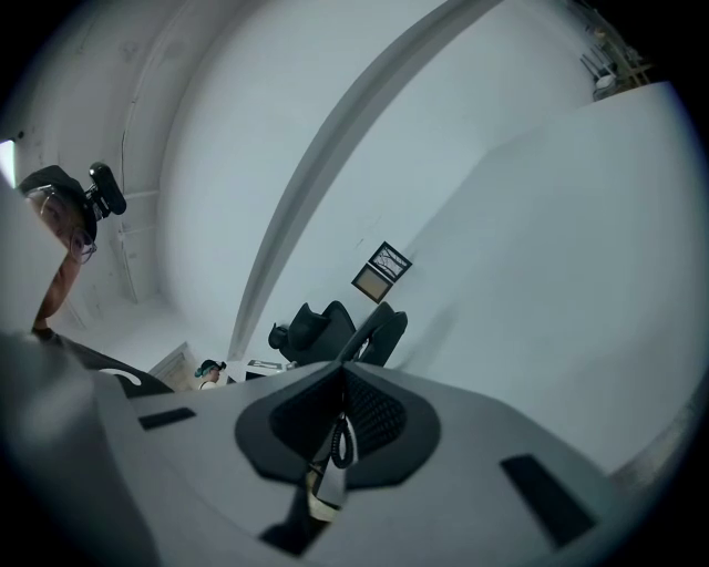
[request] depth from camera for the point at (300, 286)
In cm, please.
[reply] 116.6 centimeters
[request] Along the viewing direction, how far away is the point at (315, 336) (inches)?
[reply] 34.3 inches
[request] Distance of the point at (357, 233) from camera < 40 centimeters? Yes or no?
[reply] No
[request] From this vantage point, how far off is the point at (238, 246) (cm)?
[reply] 100.2 centimeters
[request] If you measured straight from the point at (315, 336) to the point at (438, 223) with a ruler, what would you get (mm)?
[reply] 830 millimeters
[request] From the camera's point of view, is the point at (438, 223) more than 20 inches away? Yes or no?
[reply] Yes
